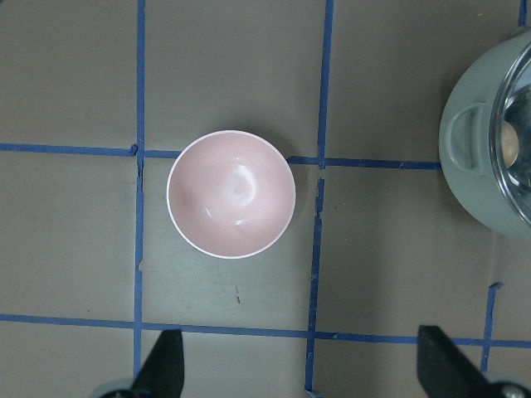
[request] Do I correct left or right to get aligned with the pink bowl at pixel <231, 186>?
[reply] left
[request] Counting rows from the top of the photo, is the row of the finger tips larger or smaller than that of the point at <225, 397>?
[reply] smaller
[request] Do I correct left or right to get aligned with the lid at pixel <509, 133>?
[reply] right
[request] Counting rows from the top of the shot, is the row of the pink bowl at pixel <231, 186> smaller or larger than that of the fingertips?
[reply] smaller
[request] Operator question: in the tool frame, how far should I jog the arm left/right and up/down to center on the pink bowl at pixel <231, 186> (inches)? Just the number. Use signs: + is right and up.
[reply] (-2.4, 1.5)
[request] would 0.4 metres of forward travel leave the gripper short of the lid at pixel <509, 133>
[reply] nope
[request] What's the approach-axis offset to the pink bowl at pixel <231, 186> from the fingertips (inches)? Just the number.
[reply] 13.8
